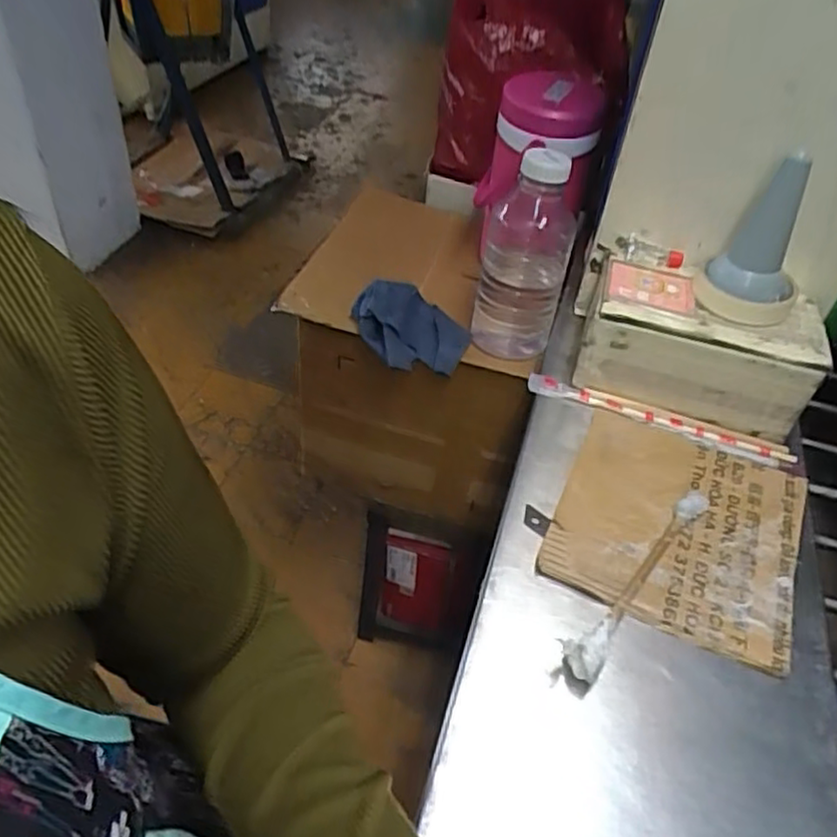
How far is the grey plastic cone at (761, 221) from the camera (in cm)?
57.2
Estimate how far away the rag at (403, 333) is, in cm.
78.5
